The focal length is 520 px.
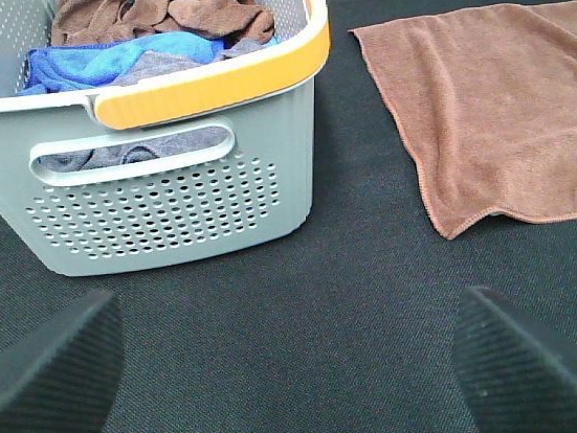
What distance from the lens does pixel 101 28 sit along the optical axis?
54.8 centimetres

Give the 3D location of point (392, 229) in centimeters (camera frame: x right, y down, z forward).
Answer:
(8.8, 1.1, 44.2)

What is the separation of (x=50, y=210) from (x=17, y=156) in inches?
2.10

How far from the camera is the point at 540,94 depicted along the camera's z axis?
1.736 feet

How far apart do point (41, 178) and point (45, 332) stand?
0.836ft

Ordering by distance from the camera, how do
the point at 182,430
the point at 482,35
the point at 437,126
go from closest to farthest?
the point at 182,430 < the point at 437,126 < the point at 482,35

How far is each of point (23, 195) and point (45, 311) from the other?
0.396 ft

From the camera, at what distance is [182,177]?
1.142ft

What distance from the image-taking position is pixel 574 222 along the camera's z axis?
43.4cm

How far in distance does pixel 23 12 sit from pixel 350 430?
481 mm

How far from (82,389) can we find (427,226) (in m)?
0.38

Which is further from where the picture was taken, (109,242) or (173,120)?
(109,242)

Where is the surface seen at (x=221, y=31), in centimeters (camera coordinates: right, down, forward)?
(-6.9, -19.1, 52.6)

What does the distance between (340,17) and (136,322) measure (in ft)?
1.47

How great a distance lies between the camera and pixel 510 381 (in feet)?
0.32

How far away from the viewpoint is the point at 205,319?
402 millimetres

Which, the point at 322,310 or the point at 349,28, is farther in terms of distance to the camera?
the point at 349,28

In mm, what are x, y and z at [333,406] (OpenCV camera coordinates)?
(30, 128, 357)

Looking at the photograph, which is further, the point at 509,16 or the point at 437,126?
the point at 509,16

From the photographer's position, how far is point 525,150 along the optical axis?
481 mm

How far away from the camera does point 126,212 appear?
1.191ft

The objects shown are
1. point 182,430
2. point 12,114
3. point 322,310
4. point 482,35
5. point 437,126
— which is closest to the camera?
point 12,114

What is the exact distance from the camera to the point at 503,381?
0.10 metres
